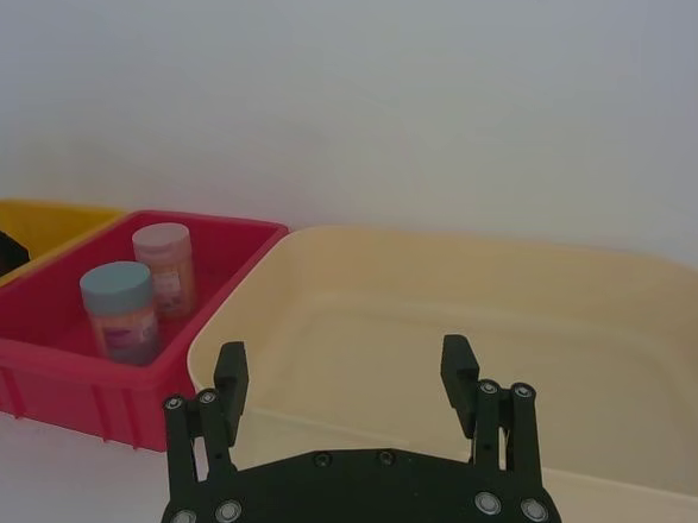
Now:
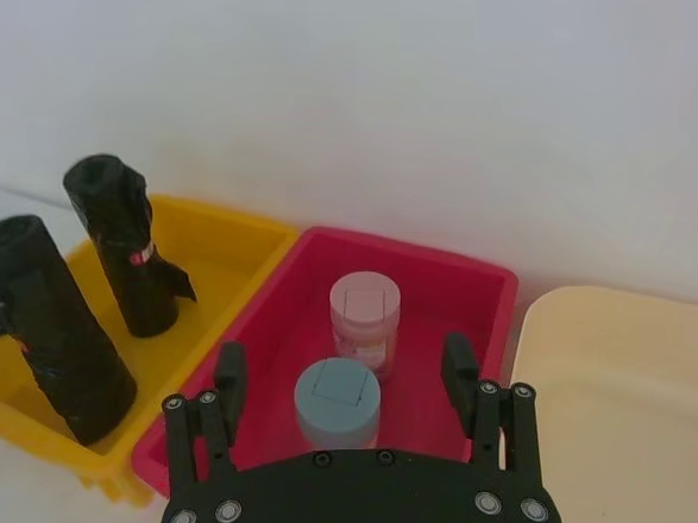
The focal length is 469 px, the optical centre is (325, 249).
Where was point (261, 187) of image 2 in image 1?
[98, 183]
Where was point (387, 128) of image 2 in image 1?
[184, 122]
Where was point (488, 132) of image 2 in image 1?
[249, 117]
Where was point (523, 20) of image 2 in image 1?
[253, 38]
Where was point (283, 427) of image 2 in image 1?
[92, 347]
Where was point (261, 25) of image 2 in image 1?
[89, 50]
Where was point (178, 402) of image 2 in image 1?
on the gripper
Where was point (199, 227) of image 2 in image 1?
[45, 221]
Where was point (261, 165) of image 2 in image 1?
[97, 164]
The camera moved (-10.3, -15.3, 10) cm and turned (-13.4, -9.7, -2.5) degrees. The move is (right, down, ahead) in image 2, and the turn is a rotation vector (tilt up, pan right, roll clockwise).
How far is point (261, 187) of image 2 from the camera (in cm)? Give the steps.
Match in image 1: (98, 183)
Lens distortion: small
Corrected for the turn = (98, 183) rotated by (13.4, 9.7, 2.5) degrees = (184, 65)
Shift in y = 65 − 187 = -122 px
Pixels from centre = 65 − 249 = -184 px
Depth = (focal length × move down − pixels from centre × move ahead) / shift = (469 × (-15.3) − (-184) × 10) / (-122) = (-7175.7 − (-1840)) / (-122) = -5335.7 / (-122) = 43.7 cm
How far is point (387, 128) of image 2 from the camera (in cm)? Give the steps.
Match in image 1: (184, 122)
Lens distortion: small
Corrected for the turn = (184, 122) rotated by (13.4, 9.7, 2.5) degrees = (266, -4)
Shift in y = -4 − 128 = -132 px
Pixels from centre = -4 − 249 = -253 px
Depth = (focal length × move down − pixels from centre × move ahead) / shift = (469 × (-15.3) − (-253) × 10) / (-132) = (-7175.7 − (-2530)) / (-132) = -4645.7 / (-132) = 35.2 cm
